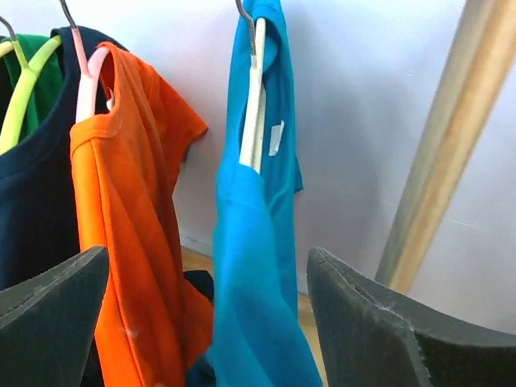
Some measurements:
Left/right direction to push the navy t-shirt at 21,219 to the blue t-shirt at 256,270: right.
Decreasing the gripper's distance from the orange t-shirt at 130,249 requires a lateral move to the left.
